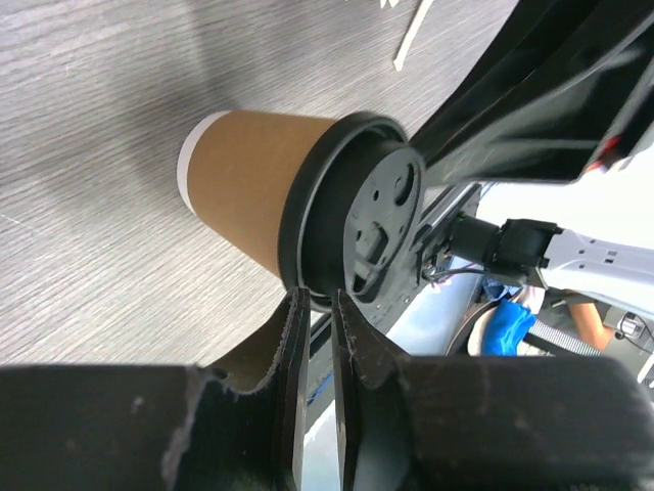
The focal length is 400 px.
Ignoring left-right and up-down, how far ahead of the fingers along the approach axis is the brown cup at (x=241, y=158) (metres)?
Close to 0.05 m.

